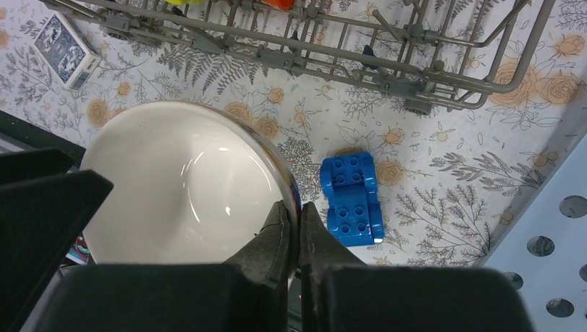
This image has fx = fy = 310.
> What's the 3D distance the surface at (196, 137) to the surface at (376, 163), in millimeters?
Just about 217 millimeters.
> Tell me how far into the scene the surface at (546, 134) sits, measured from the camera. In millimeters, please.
Maybe 288 millimeters.
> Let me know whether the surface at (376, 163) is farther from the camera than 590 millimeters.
No.
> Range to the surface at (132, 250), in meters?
Maybe 0.176 meters.
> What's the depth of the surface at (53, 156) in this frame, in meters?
Looks like 0.165 meters.
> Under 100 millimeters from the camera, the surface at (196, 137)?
No.
